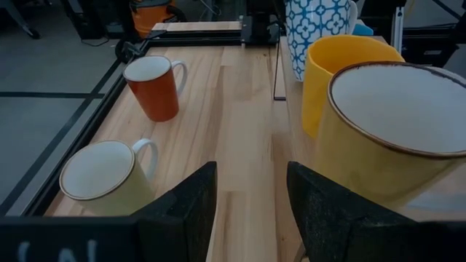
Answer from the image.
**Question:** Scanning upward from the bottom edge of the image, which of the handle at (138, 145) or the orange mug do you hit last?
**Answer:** the orange mug

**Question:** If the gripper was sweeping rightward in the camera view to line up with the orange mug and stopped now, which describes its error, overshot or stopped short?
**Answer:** overshot

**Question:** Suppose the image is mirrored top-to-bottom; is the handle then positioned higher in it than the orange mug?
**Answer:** yes

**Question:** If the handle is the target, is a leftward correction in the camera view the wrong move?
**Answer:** no

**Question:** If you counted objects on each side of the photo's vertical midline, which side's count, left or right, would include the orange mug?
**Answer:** left

